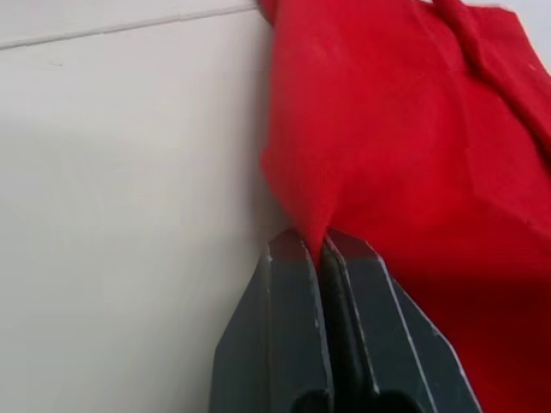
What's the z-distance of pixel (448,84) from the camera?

approximately 18.5cm

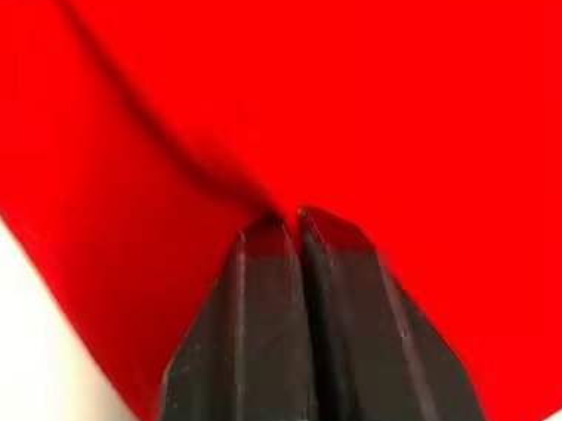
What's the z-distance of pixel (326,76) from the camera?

approximately 11.7cm

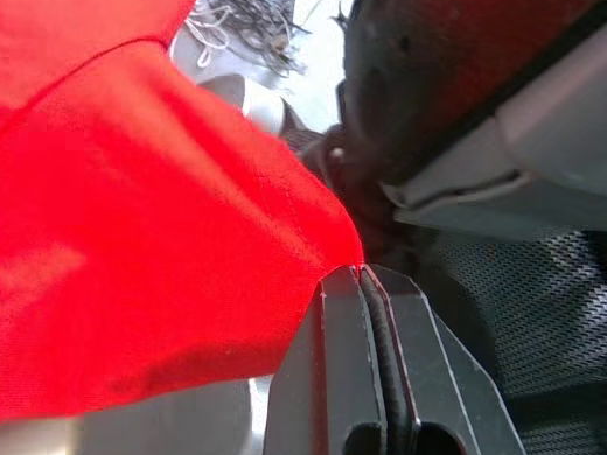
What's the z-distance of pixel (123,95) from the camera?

approximately 12.8cm

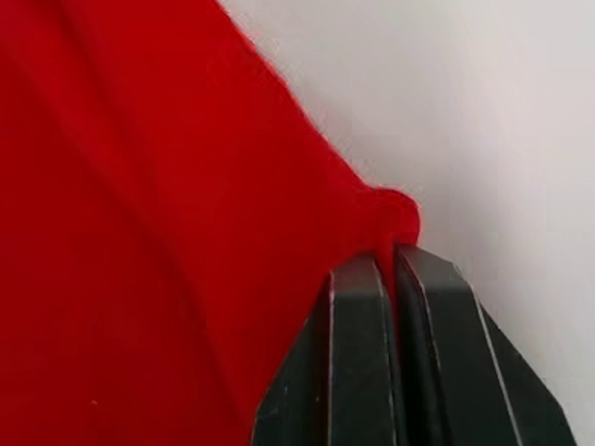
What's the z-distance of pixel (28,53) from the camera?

approximately 15.5cm

